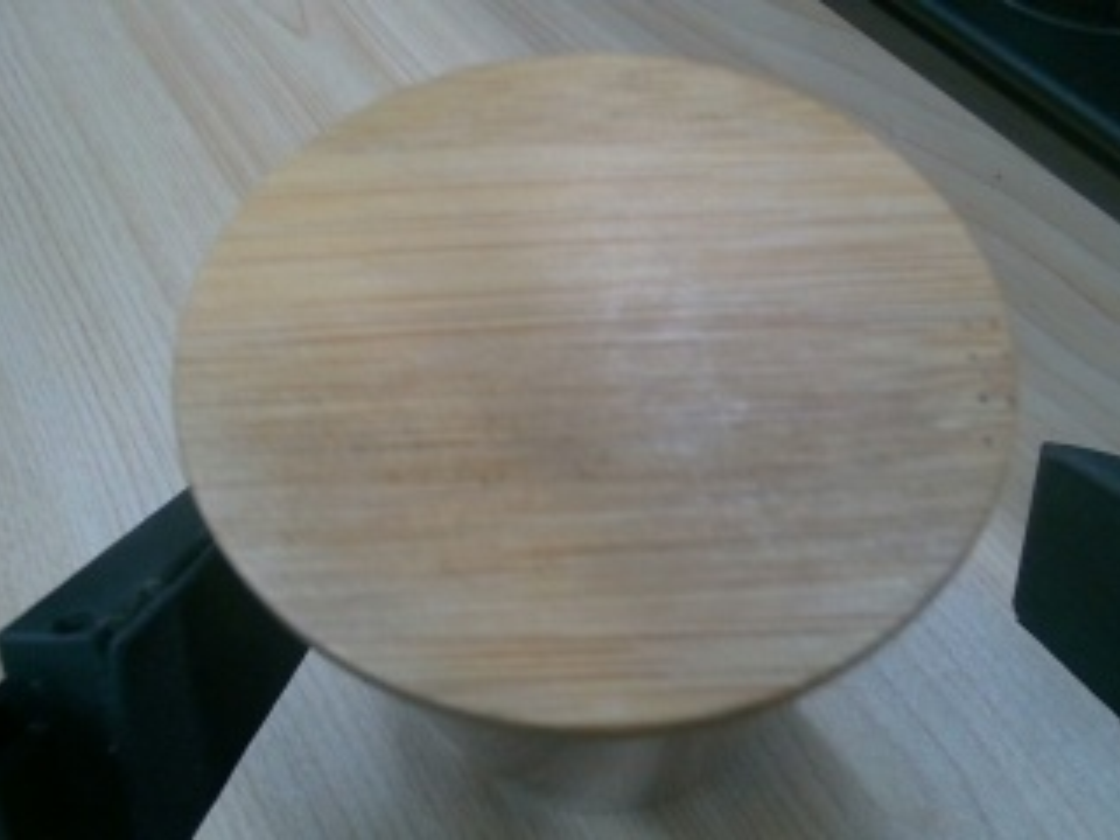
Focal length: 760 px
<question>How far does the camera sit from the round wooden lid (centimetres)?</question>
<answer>5.9</answer>
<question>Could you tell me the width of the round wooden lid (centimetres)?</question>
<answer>6.4</answer>
